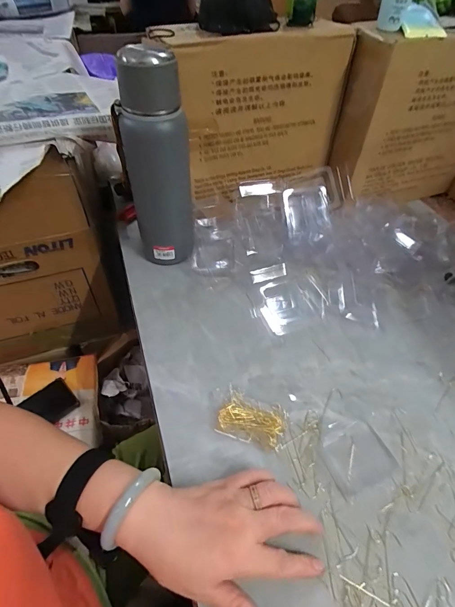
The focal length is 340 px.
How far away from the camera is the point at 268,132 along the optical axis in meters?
0.551

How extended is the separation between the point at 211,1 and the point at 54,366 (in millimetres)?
688

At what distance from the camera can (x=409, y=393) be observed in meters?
0.411

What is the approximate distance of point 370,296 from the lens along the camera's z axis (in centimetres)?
50.8

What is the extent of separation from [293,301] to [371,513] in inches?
10.79

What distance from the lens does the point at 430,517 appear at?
323 mm

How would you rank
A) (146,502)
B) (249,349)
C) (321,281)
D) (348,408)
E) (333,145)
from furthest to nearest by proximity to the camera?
(333,145), (321,281), (249,349), (348,408), (146,502)

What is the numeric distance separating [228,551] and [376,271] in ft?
1.405

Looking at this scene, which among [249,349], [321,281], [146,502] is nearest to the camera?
[146,502]

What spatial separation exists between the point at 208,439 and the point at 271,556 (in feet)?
0.391

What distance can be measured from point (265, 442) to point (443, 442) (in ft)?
0.649

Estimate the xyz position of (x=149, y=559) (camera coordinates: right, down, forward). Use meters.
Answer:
(-0.060, 0.198, 0.263)

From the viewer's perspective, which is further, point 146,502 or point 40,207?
point 40,207

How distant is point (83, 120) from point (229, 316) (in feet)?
1.217

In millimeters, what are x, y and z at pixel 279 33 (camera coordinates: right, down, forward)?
(71, -368, 464)

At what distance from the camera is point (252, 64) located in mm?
466

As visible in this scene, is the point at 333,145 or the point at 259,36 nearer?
the point at 259,36

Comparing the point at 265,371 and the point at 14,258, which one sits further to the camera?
the point at 14,258

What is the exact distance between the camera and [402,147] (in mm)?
587

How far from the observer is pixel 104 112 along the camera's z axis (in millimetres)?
539

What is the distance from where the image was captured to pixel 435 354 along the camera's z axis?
45.1 cm

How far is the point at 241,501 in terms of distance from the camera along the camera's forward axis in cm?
29.3

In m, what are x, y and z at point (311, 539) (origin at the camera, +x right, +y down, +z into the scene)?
(0.075, 0.210, 0.303)
